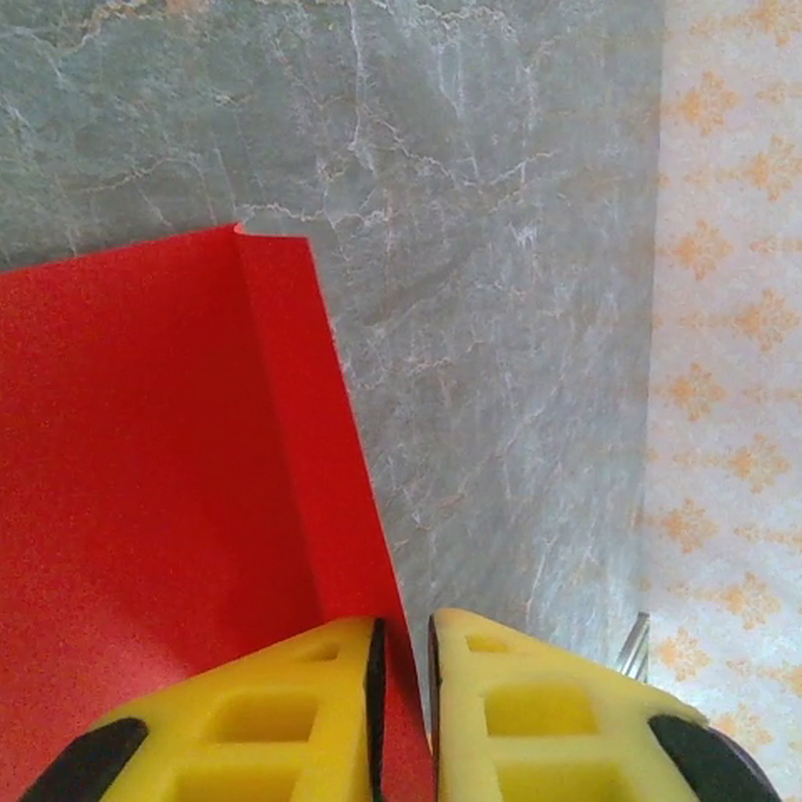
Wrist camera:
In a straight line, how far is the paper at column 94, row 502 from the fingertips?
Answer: 62mm
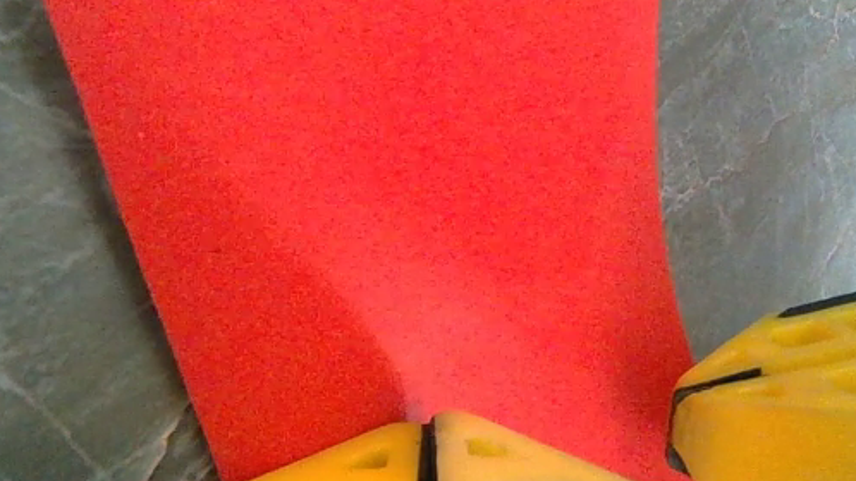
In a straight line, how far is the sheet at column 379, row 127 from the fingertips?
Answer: 45mm
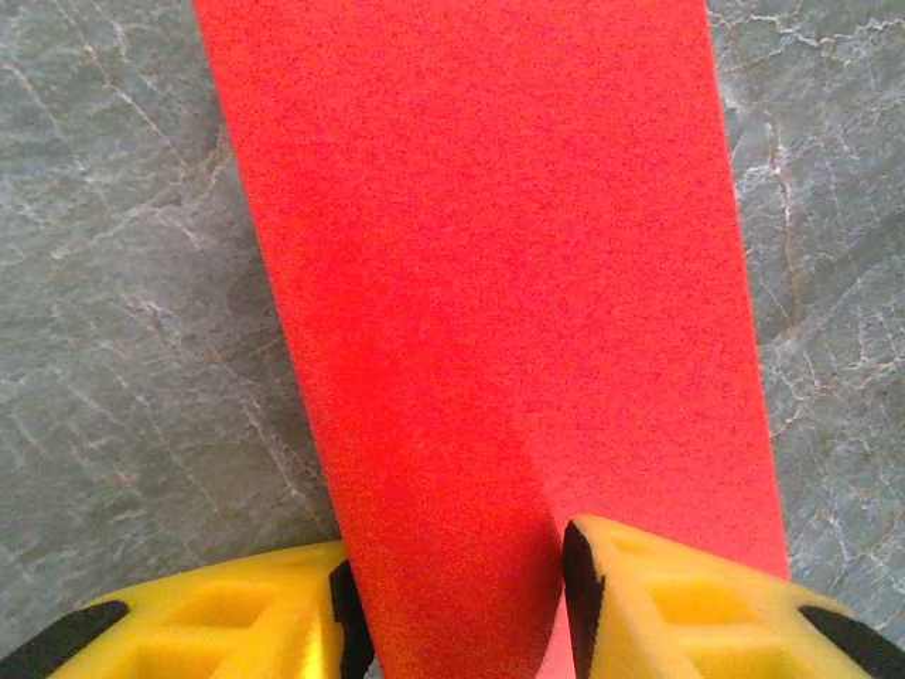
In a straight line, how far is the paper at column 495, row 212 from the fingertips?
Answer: 55mm
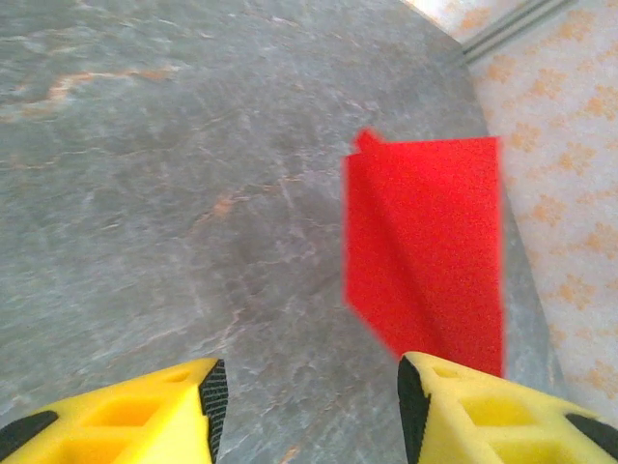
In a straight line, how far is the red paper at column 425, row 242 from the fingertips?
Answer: 143mm
